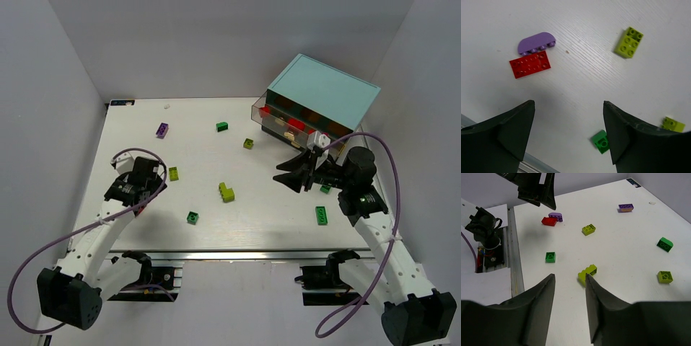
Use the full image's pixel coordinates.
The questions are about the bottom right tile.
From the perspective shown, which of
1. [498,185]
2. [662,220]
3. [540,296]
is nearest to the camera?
[540,296]

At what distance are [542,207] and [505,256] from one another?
328 mm

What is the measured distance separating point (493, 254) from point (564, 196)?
18.29 inches

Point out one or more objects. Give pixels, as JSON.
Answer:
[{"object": "lime stepped brick", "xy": [587, 271]}]

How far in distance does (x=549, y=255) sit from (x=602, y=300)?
17.20 inches

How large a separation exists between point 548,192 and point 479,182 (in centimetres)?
46.4

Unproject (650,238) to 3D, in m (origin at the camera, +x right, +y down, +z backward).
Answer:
(0.292, -0.090, -0.545)

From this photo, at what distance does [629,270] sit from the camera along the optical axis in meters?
0.470

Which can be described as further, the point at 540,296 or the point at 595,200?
the point at 595,200

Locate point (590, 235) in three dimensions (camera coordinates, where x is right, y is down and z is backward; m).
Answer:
(0.060, -0.108, -0.576)

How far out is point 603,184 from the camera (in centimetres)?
84.5

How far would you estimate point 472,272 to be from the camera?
49.8cm

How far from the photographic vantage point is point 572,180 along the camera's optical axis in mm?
769

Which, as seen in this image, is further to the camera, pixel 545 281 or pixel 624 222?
pixel 624 222

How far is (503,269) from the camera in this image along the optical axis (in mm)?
499

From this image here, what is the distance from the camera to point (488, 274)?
1.605ft

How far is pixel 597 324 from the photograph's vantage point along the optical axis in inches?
2.65

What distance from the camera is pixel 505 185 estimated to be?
683 millimetres
